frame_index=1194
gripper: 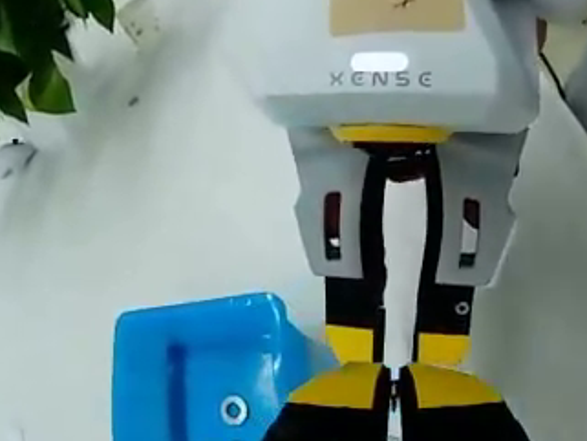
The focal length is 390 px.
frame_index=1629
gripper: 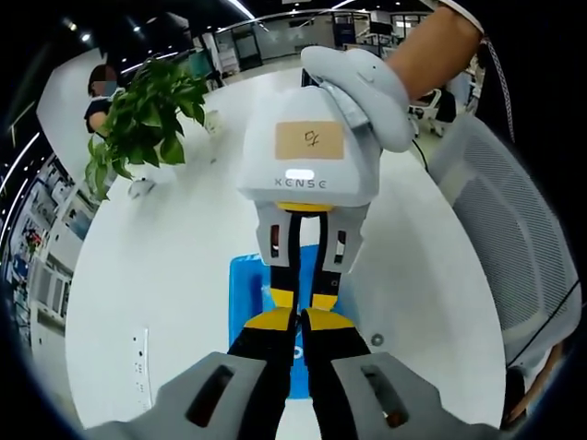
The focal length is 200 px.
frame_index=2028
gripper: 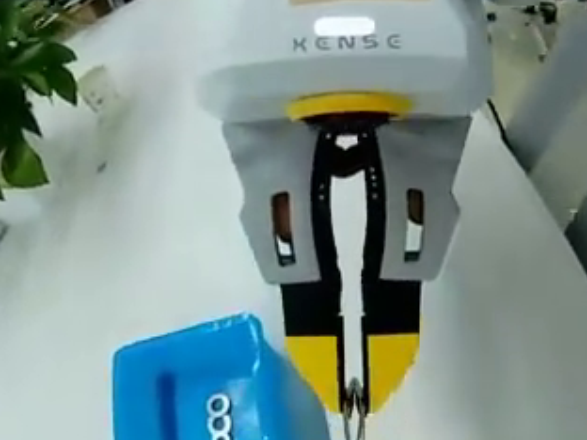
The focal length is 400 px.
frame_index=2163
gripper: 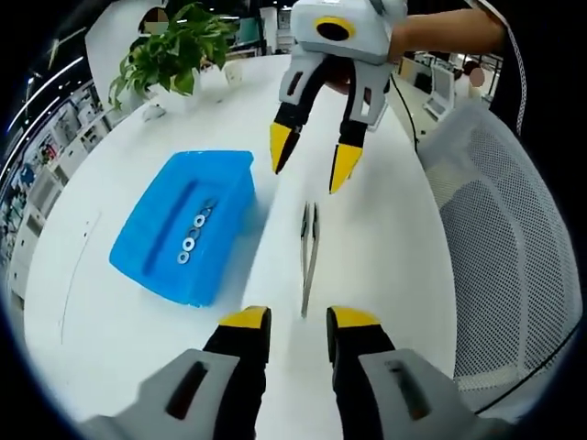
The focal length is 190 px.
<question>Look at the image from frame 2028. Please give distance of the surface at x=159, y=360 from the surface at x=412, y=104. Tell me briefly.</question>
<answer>It comes to 271 millimetres.</answer>
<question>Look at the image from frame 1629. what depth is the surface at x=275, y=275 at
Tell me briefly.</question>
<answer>About 155 millimetres from the camera.</answer>
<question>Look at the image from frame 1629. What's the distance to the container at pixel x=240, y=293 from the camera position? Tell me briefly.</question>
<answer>It's roughly 219 millimetres from the lens.</answer>
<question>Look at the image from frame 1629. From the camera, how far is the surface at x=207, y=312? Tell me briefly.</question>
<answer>About 245 millimetres.</answer>
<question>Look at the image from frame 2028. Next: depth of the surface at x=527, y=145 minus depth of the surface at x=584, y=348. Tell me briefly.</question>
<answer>Roughly 125 millimetres.</answer>
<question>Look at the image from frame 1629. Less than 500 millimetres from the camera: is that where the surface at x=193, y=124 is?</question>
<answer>No</answer>
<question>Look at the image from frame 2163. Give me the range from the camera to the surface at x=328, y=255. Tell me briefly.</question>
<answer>It's 187 millimetres away.</answer>
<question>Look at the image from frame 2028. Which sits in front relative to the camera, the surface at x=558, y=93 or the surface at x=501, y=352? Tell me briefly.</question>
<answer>I'd say the surface at x=501, y=352.</answer>
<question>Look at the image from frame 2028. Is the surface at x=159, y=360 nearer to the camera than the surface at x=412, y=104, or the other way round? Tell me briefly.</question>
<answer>Looks like the surface at x=412, y=104.</answer>
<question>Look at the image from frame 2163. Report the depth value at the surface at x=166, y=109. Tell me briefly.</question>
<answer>I'd say 460 millimetres.</answer>
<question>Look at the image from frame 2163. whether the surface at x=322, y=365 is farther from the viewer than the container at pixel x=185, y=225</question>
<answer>No</answer>
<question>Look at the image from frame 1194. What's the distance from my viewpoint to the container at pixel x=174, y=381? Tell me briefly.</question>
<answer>Around 253 millimetres.</answer>
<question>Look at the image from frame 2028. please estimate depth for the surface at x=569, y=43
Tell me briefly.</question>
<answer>258 millimetres or so.</answer>
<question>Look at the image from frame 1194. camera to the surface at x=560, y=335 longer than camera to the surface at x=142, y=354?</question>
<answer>No</answer>
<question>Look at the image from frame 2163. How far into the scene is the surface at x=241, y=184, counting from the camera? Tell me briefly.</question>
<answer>191 millimetres, roughly.</answer>
